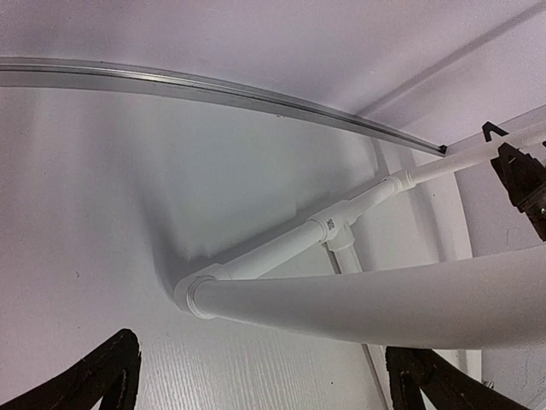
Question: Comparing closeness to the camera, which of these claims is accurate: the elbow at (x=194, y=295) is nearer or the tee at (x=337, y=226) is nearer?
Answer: the elbow is nearer

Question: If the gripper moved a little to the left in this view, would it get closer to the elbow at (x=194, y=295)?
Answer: yes

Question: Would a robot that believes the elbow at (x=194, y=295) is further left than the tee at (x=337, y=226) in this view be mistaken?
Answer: no

